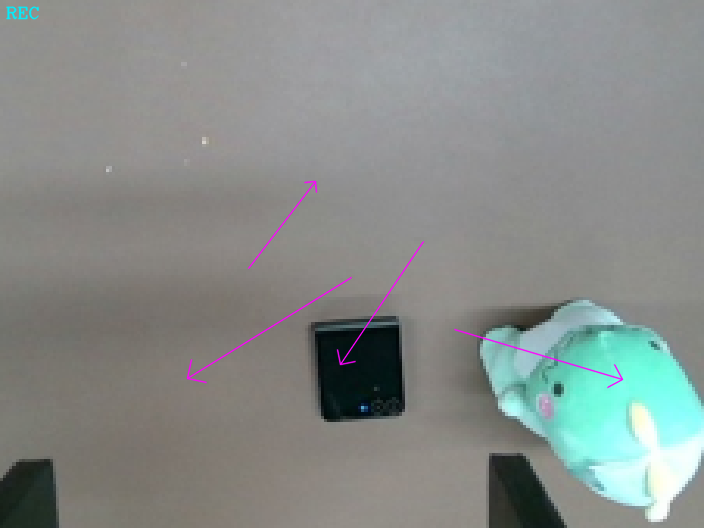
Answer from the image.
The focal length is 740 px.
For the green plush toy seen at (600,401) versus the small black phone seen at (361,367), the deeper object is the small black phone.
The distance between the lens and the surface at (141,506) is twenty-six inches.
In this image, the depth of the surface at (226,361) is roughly twenty-five inches.
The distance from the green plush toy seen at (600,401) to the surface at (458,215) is eight inches.
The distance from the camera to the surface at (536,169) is twenty-four inches.
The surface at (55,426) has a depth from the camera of twenty-five inches.
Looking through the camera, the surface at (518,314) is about twenty-five inches away.
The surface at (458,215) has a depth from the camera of twenty-four inches.
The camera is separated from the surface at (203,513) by twenty-six inches.
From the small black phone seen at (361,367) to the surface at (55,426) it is eleven inches.
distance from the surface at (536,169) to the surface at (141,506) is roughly seventeen inches
